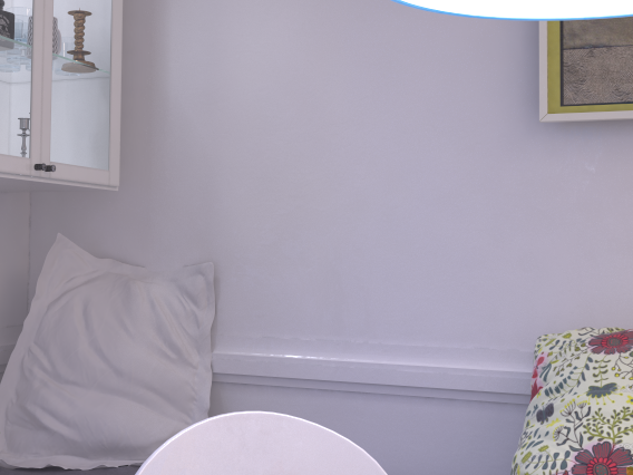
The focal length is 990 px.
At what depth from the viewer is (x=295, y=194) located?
9.06ft

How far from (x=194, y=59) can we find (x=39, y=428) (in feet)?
3.73

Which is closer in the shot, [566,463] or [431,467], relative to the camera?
[566,463]

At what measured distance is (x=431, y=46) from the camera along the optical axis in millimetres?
2650

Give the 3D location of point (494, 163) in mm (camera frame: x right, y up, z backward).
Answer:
(454, 192, -2597)

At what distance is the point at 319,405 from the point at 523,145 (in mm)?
879

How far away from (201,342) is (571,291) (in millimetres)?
1009

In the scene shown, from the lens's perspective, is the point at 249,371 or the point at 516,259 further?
the point at 249,371

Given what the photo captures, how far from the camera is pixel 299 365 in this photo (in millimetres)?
2727

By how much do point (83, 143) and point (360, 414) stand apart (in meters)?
1.04

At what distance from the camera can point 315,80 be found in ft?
9.02

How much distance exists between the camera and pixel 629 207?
250 cm

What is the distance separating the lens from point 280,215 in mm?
2776

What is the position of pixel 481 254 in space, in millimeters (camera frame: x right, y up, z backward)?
(422, -43, -2603)

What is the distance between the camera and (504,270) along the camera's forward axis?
2587mm

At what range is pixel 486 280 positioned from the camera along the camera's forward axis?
2.60 meters

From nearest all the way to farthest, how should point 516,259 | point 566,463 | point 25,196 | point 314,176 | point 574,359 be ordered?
point 566,463, point 574,359, point 516,259, point 314,176, point 25,196

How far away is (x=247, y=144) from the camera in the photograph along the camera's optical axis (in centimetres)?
281

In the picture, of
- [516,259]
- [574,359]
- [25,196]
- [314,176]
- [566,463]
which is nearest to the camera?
[566,463]

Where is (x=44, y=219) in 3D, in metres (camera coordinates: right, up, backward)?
(-0.85, 0.06, -3.02)

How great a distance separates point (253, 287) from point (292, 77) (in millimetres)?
601

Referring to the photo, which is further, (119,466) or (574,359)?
(119,466)

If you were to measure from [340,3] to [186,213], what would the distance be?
74 cm
